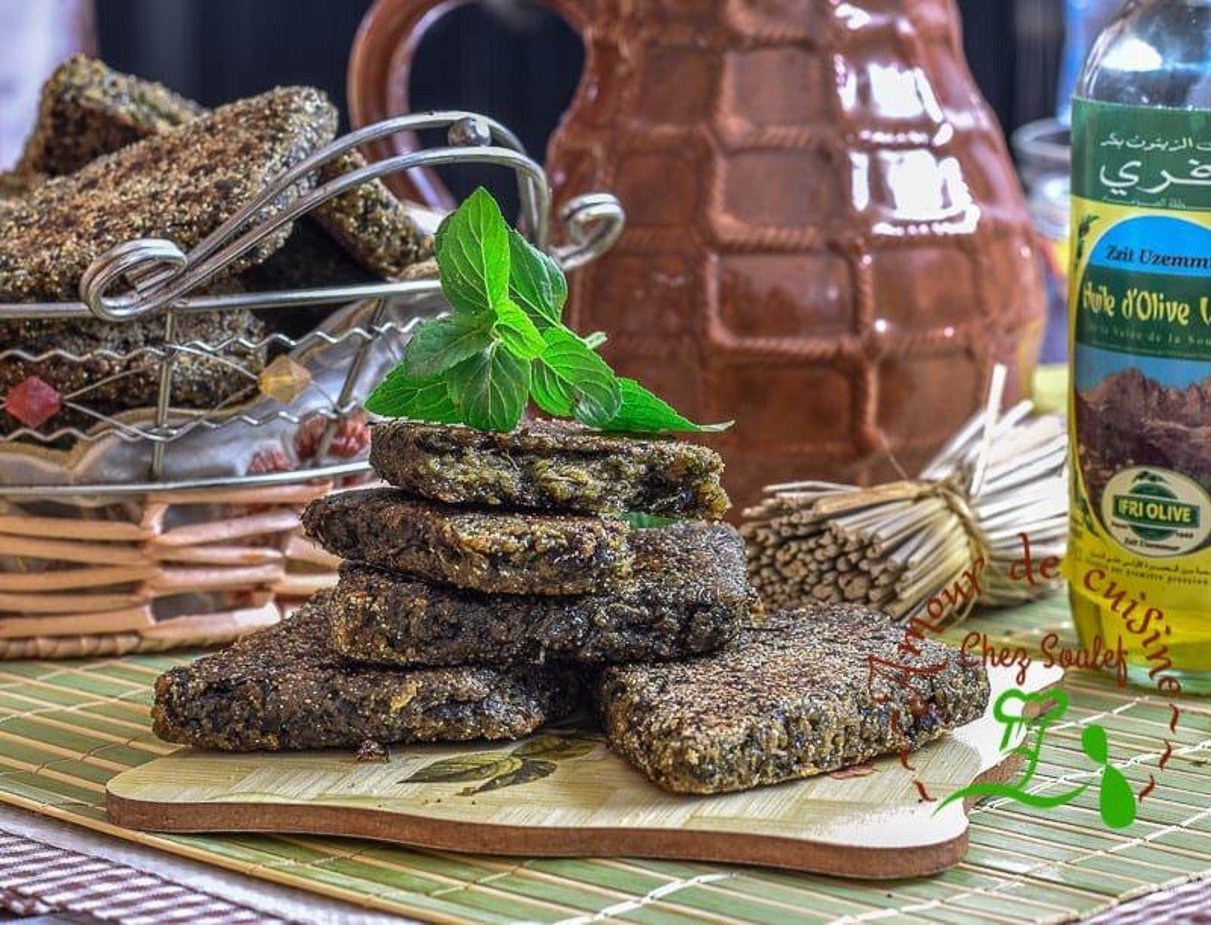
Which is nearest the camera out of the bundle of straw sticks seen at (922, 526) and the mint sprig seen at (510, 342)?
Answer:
the mint sprig
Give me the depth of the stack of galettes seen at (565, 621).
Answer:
583 millimeters
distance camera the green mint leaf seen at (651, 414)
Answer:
612 millimeters
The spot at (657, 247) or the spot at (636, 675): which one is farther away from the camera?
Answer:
the spot at (657, 247)
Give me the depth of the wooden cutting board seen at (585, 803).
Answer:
563 millimeters
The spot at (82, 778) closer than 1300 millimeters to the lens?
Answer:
yes
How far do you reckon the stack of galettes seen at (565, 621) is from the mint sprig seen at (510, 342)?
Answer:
62 millimeters
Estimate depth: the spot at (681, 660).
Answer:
595 millimeters
